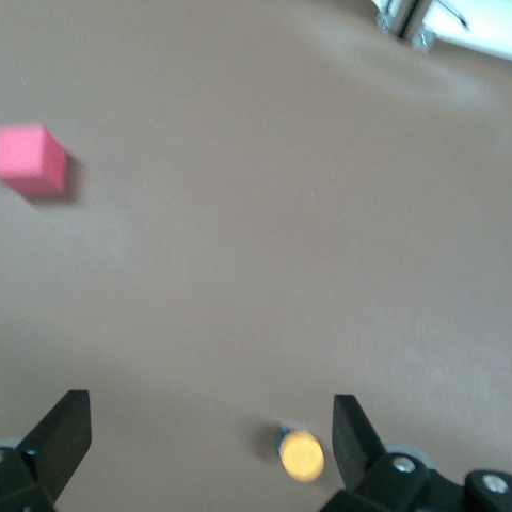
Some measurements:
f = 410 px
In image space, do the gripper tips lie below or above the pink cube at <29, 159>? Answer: In the photo, the gripper tips are below the pink cube at <29, 159>.
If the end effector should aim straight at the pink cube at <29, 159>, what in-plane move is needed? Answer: Shift 232 millimetres left and 151 millimetres up.
